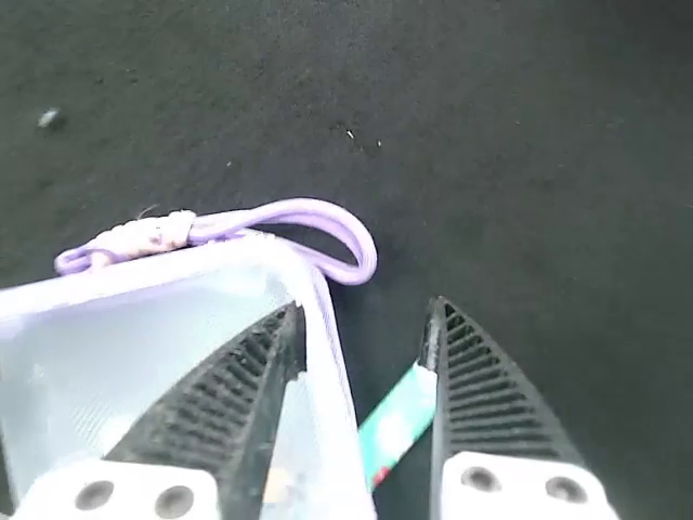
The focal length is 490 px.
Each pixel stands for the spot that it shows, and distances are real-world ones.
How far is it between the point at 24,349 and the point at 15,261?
0.140ft

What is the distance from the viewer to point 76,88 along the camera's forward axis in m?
0.247

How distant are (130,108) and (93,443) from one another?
0.157 meters

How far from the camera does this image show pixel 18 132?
0.241m

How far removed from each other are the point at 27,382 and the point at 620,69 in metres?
0.333

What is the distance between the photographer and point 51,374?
213mm

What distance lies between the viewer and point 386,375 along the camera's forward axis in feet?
0.760

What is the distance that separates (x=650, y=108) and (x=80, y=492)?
0.999 ft

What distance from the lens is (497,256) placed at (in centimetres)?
24.5

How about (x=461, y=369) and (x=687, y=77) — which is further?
(x=687, y=77)

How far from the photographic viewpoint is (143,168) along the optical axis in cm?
24.2

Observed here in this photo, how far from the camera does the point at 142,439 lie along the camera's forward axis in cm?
8.7

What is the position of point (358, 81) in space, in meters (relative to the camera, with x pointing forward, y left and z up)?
(0.257, -0.009, 0.091)

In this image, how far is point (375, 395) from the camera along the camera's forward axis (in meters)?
0.230

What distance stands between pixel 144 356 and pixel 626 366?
0.226 m

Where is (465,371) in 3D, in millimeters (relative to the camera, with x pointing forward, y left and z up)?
(107, -27, -25)

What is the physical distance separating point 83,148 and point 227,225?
0.276 feet

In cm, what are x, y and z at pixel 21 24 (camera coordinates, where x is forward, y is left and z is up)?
(25.0, 16.3, 11.8)

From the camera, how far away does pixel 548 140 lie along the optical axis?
0.849ft

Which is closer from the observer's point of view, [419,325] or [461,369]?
[461,369]
